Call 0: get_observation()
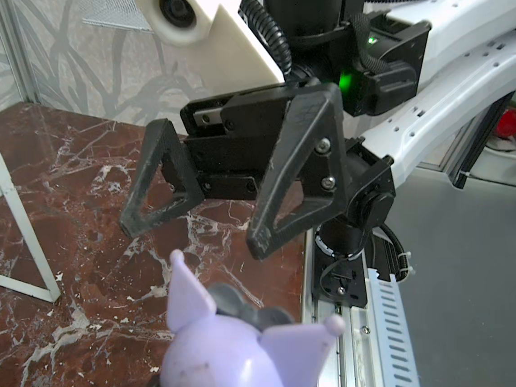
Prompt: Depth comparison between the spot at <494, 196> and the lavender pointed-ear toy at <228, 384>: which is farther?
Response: the spot at <494, 196>

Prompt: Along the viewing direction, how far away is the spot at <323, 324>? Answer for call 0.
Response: approx. 7.3 centimeters

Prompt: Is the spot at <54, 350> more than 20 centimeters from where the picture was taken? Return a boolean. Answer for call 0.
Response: true

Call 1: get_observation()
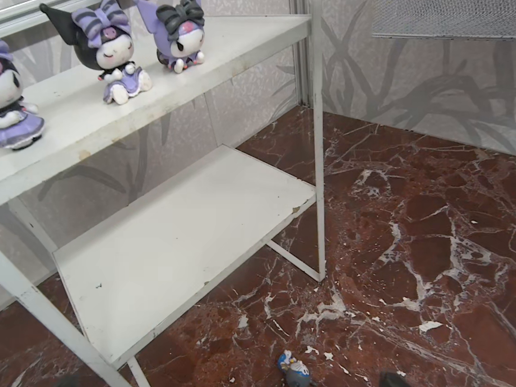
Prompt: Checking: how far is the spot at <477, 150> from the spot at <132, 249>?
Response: approx. 66.6 centimeters

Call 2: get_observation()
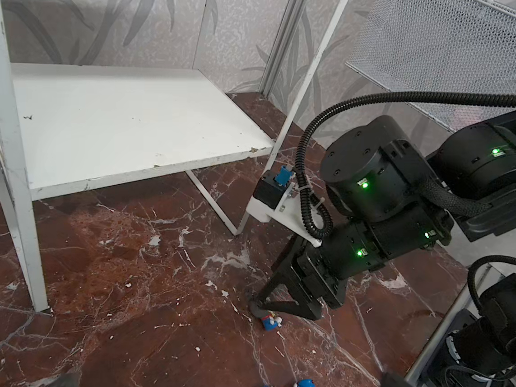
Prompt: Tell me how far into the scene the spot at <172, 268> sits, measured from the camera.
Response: approx. 40.5 centimeters

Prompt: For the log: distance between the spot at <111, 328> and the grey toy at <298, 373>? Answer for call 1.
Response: approx. 21.7 centimeters

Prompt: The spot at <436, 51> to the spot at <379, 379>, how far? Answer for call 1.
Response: approx. 63.3 centimeters

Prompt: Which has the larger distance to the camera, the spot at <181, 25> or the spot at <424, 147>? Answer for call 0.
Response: the spot at <424, 147>

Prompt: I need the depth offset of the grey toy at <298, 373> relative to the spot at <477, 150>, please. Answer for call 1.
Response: approx. -30.1 centimeters

